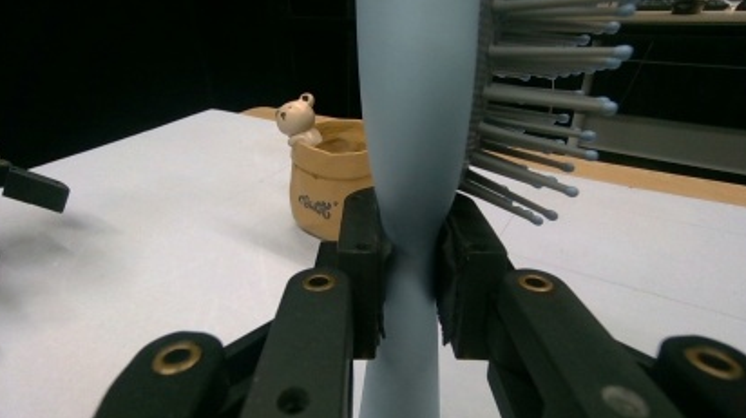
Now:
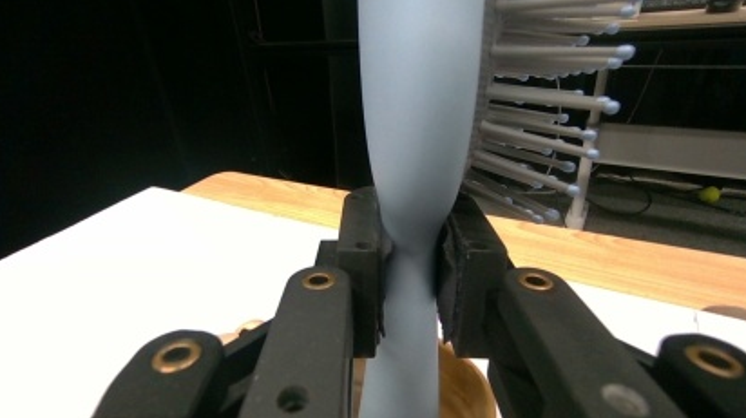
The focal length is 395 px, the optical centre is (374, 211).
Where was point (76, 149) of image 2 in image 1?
[132, 95]
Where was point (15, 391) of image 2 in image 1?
[160, 187]
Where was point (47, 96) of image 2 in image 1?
[114, 48]
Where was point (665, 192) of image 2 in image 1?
hidden
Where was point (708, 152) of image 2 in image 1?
[684, 142]
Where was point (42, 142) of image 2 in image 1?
[107, 86]
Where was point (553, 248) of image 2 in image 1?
hidden
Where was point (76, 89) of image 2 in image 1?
[136, 44]
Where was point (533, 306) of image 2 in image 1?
on the gripper
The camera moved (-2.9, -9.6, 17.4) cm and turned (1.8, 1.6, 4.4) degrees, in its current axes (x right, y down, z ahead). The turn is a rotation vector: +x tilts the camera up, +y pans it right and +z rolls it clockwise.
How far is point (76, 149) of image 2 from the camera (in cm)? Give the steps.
In image 1: (132, 95)
Lens distortion: small
Corrected for the turn = (132, 95) rotated by (-1.8, -1.6, -4.4) degrees = (111, 126)
Parallax in x = 111 − 76 = 35 px
Pixels from centre = 111 − 374 = -263 px
Depth = (focal length × move right − pixels from centre × move ahead) ÷ parallax = (395 × (-2.9) − (-263) × 17.4) ÷ 35 = (-1145.5 − (-4576.2)) ÷ 35 = 3430.7 ÷ 35 = 98.0 cm
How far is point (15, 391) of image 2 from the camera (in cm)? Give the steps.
In image 1: (160, 187)
Lens distortion: small
Corrected for the turn = (160, 187) rotated by (-1.8, -1.6, -4.4) degrees = (145, 216)
Parallax in y = 216 − 391 = -175 px
Pixels from centre = 216 − 211 = 5 px
Depth = (focal length × move down − pixels from centre × move ahead) ÷ parallax = (395 × (-9.6) − 5 × 17.4) ÷ (-175) = (-3792 − 87) ÷ (-175) = -3879 ÷ (-175) = 22.2 cm
